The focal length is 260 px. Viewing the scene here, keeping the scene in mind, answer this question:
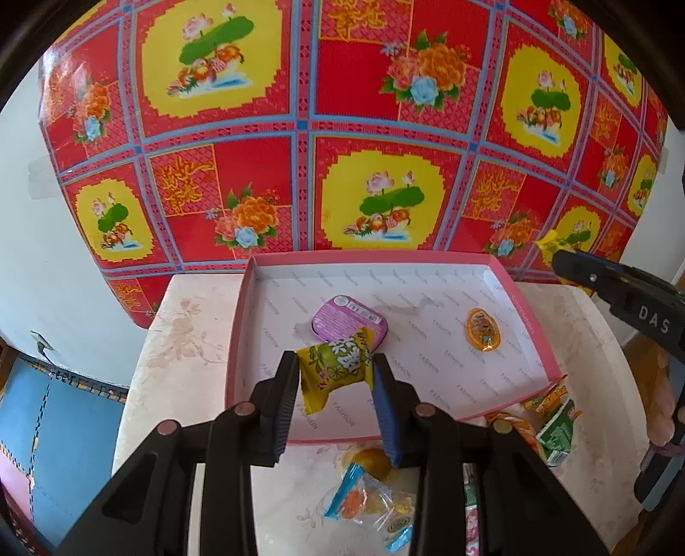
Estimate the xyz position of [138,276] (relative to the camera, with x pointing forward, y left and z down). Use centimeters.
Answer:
(26.3, 24.3, -2.0)

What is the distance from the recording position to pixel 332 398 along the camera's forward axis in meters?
0.184

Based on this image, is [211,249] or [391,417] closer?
[391,417]

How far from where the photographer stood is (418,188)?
0.695ft

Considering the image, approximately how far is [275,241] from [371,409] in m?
0.175

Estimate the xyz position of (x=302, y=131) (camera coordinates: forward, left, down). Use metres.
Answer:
(0.172, 0.022, -0.123)

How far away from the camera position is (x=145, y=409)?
0.155m

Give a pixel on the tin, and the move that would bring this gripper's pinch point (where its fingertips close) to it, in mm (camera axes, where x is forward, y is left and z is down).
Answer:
[349, 319], offset (83, -15, -12)

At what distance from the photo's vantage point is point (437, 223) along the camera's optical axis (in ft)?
0.784

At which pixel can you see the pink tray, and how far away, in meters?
[531, 325], 0.208 meters

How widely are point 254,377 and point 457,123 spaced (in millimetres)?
264

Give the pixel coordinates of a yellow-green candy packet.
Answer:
[336,368]

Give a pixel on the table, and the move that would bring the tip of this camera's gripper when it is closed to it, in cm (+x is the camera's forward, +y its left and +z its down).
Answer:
(180,368), offset (5.7, 12.7, 3.0)

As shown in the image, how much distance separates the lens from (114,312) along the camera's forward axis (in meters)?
0.315

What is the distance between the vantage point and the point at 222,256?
0.846 feet

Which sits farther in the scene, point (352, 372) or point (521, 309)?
point (521, 309)

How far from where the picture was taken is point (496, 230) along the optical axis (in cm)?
24.4

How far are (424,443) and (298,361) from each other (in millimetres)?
65

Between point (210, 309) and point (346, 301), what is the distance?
131 mm

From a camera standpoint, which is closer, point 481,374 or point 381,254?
point 481,374

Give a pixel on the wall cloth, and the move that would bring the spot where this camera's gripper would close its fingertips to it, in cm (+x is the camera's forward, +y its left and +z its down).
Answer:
(343, 128), offset (4.2, -0.9, -15.9)

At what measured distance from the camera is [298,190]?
0.211m
